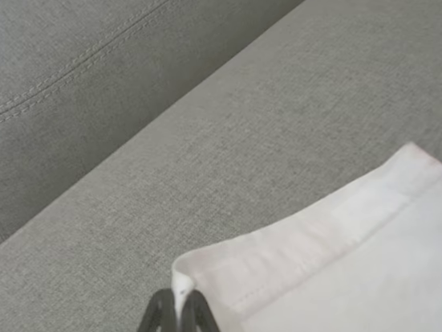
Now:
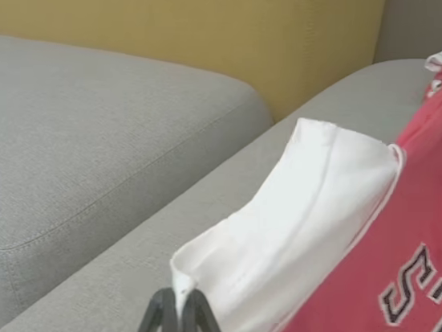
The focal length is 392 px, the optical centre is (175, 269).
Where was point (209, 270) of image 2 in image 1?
moved
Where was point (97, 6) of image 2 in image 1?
out of view
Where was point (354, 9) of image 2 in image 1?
out of view
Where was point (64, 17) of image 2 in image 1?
out of view
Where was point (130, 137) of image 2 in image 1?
out of view
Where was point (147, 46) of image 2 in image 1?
out of view
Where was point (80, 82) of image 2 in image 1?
out of view
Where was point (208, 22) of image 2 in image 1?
out of view
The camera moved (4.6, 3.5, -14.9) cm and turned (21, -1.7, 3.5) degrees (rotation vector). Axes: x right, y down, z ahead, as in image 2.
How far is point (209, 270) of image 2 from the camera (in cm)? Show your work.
In image 1: it moved, so can't triangulate
Estimated depth ≈ 13.0 cm
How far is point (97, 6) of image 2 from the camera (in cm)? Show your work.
In image 1: out of view, so can't triangulate
Estimated depth ≈ 86.4 cm
